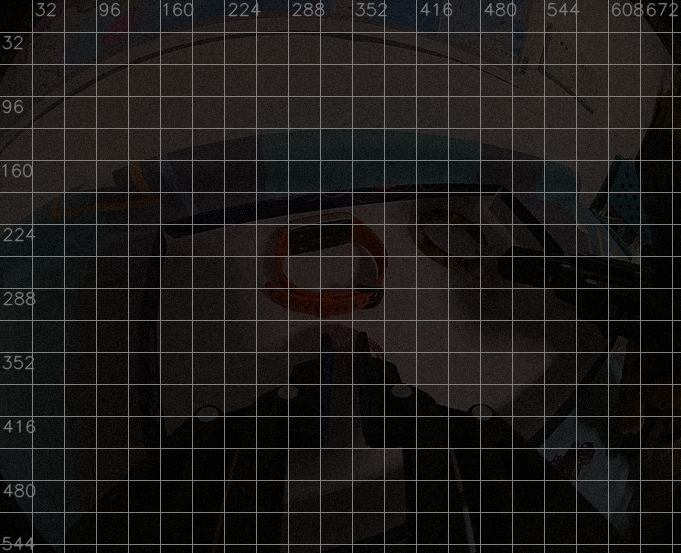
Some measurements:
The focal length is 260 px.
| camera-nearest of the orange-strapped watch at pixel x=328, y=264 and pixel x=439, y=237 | orange-strapped watch at pixel x=328, y=264 |
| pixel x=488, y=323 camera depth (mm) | 151 |
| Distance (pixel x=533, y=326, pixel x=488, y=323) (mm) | 45 |
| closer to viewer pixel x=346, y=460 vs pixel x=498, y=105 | pixel x=346, y=460 |
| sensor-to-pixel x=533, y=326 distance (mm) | 153 |
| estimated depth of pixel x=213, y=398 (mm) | 106 |
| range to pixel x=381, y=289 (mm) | 136 |
